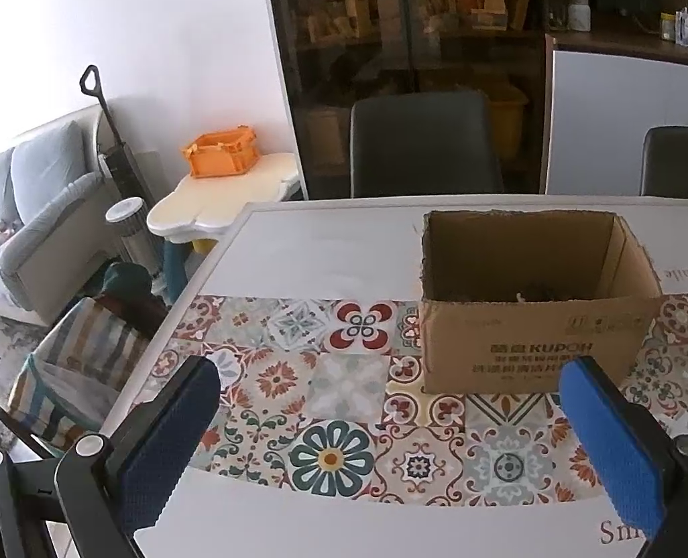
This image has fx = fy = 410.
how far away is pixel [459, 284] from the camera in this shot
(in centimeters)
Its depth is about 51.6 centimeters.
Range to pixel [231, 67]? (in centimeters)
It's about 157.5 centimeters away.
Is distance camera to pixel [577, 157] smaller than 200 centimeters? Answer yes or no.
Yes
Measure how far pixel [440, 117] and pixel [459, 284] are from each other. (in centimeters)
Roughly 65.5 centimeters in a straight line.
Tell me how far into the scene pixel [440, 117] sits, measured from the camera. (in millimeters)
Somewhere near 999 millimeters.
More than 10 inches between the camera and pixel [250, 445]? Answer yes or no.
Yes
